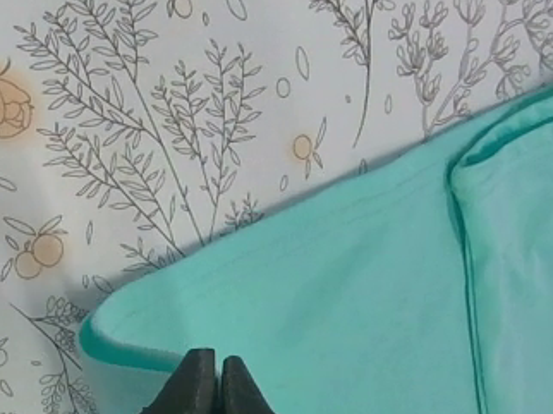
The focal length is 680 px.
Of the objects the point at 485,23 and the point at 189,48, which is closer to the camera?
the point at 189,48

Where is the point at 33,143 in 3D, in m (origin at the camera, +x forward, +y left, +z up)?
(0.194, 0.071, 0.019)

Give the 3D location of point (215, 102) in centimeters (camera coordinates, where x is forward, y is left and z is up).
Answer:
(22.5, 2.0, 3.4)

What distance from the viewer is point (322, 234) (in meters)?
0.257

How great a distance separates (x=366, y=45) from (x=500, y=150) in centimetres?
7.8

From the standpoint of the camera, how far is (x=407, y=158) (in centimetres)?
27.4

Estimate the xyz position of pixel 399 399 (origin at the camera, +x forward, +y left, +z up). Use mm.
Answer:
(300, -55, -86)

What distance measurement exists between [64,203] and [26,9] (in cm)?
5.5

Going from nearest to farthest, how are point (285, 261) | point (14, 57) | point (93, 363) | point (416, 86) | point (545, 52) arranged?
point (14, 57)
point (93, 363)
point (285, 261)
point (416, 86)
point (545, 52)

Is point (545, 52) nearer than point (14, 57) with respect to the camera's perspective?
No

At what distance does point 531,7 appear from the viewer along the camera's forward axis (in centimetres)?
30.1

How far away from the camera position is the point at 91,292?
8.31 inches

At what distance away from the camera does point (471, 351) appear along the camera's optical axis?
12.66 inches

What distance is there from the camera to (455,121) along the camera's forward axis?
0.947 feet

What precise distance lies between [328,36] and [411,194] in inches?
2.87

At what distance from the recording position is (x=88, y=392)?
0.707ft

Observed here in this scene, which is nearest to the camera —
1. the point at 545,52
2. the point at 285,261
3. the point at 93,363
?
the point at 93,363

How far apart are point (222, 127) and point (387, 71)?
0.239 feet

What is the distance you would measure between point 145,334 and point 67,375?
0.094 ft

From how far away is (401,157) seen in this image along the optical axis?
10.73 inches

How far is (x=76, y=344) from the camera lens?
21.1cm

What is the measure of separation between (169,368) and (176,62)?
9.9cm

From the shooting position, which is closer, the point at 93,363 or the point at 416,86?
the point at 93,363
